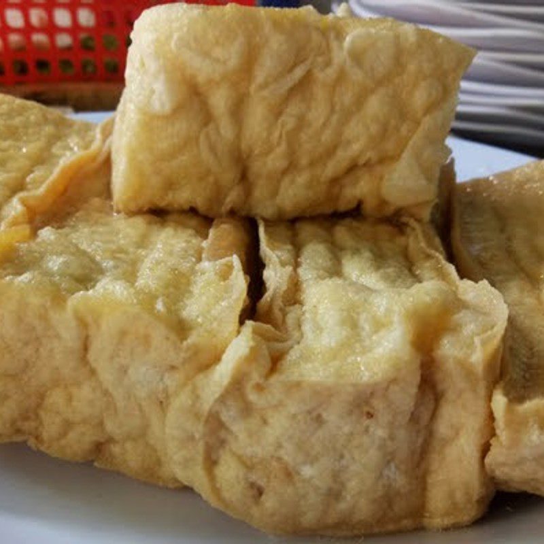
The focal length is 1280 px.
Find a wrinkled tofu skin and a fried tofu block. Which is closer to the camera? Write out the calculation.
Wrinkled tofu skin: pixel (281, 113), depth ≈ 23.9 cm
Fried tofu block: pixel (349, 387), depth ≈ 19.8 cm
Comparison: 19.8 < 23.9
Answer: fried tofu block
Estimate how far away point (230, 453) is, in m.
0.205
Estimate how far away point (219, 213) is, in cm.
24.6
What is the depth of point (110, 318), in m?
0.206
